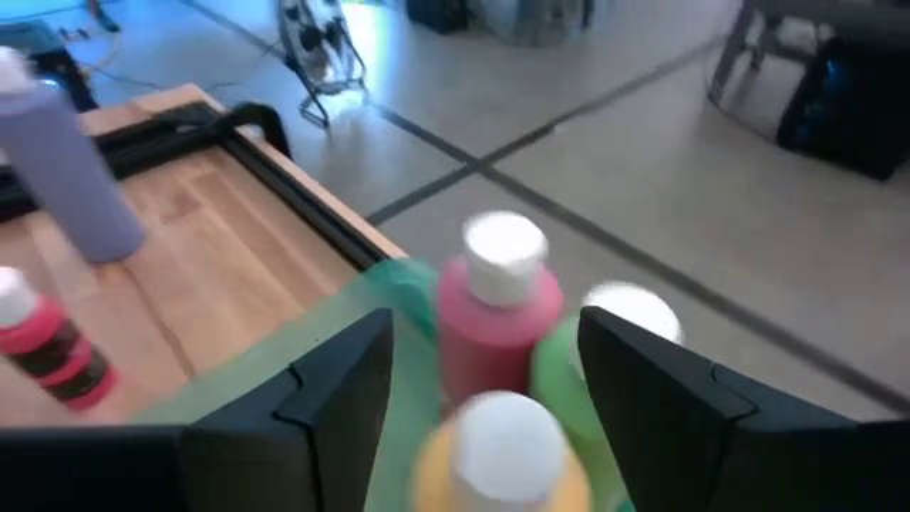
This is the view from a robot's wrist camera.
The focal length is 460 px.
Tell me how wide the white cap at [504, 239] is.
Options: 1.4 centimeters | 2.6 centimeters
2.6 centimeters
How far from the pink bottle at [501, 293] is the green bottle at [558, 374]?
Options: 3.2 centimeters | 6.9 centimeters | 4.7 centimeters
3.2 centimeters
